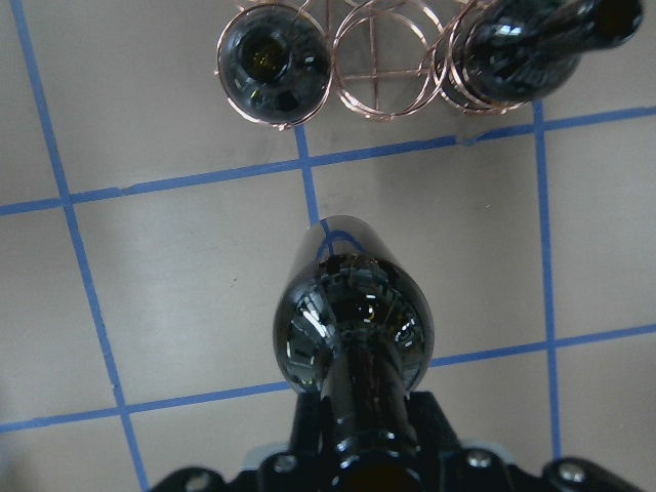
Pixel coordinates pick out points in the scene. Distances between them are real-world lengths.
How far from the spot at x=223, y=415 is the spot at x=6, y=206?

Roughly 12.3 inches.

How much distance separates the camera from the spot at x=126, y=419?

Roughly 20.9 inches.

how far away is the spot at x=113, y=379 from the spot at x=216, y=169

Roughly 10.2 inches.

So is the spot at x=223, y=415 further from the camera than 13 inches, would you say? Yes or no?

Yes.

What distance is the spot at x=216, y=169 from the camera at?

Roughly 18.7 inches.

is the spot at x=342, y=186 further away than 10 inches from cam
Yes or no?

Yes.

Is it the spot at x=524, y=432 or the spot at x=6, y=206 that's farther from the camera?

The spot at x=524, y=432.

